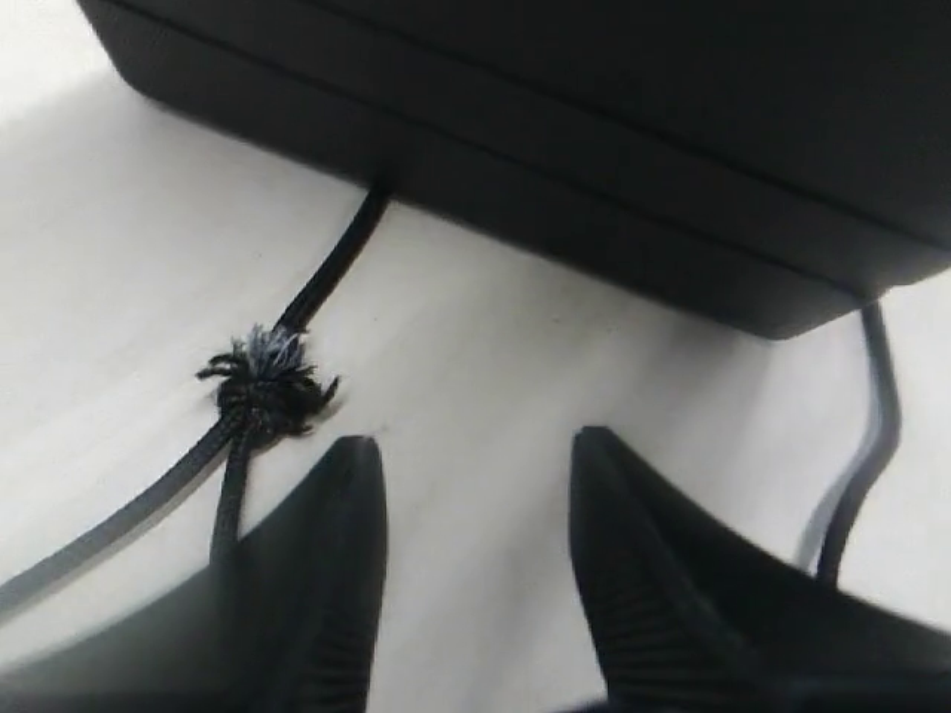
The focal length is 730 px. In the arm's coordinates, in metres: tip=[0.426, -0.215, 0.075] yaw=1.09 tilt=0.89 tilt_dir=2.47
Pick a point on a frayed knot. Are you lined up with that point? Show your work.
Frayed knot: at (269, 383)
Where the gripper would land if it went straight down: (396, 610)
Offset right in the image ≈ -0.043 m
Offset up in the image ≈ 0.065 m
Image right, in the arm's axes = (cos(yaw), sin(yaw)) = (cos(1.09), sin(1.09)) = (0.462, 0.887)
Image up, in the arm's axes = (-sin(yaw), cos(yaw)) = (-0.887, 0.462)
Move = offset right × image right + offset up × image up = -0.043 × (0.462, 0.887) + 0.065 × (-0.887, 0.462) = (-0.078, -0.008) m
New position = tip + move = (0.426, -0.215) + (-0.078, -0.008) = (0.348, -0.223) m
Distance to move = √((-0.078)² + (-0.008)²) = 0.078 m
Lined up (within 0.02 m)? 0.078 ≥ 0.02, so no
